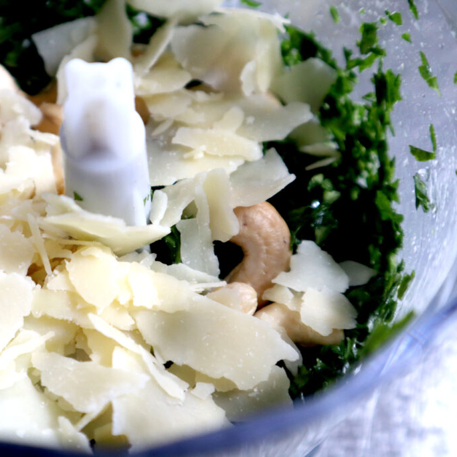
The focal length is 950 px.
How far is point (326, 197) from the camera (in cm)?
22.4
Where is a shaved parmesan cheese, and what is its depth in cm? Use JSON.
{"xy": [215, 341], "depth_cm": 19.1}
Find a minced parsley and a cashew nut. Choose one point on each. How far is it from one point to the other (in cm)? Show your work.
Minced parsley: at (427, 73), depth: about 21.0 cm
Cashew nut: at (260, 247), depth: about 21.0 cm
Gap across the image: about 5.3 cm
Depth gap = 21.0 - 21.0 = 0.0 cm
Total distance = sqrt(gap across the image^2 + depth gap^2) = sqrt(5.3^2 + 0.0^2) = 5.3 cm
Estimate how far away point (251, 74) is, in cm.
23.0
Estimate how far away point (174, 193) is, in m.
0.214
